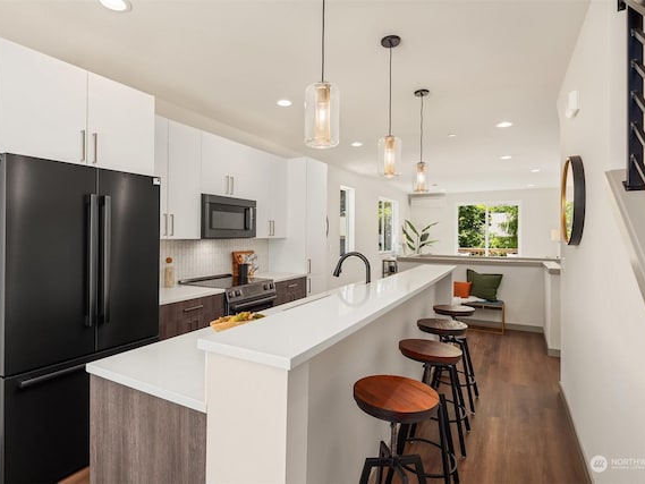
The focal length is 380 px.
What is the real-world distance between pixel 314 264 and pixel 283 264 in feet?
1.26

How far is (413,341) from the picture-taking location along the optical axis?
88.3 inches

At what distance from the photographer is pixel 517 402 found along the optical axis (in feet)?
10.2

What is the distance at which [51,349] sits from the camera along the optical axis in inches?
77.5

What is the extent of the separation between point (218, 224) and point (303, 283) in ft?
4.57

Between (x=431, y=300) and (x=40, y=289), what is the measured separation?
308 cm

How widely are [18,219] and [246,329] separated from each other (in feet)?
4.76

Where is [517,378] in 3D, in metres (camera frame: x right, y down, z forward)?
(1.83, 1.28, 3.66)

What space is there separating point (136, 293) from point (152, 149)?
1.01 metres

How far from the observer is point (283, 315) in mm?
1418

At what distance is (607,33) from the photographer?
68.3 inches

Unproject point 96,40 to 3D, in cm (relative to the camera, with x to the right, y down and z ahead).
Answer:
(-143, -128, 239)

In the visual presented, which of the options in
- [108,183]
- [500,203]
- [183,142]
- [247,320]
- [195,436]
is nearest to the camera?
[195,436]

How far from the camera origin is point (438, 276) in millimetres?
2996

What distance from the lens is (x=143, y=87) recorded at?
10.4 ft

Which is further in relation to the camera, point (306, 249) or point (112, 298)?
point (306, 249)

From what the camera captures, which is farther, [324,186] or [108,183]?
[324,186]

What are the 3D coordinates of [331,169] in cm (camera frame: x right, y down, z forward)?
(15, -124, 658)

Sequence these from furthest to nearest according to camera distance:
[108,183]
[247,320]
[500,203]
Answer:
[500,203]
[108,183]
[247,320]

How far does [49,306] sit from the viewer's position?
6.41ft

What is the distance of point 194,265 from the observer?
12.5ft

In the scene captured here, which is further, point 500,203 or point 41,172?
point 500,203

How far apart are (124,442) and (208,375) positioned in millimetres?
562
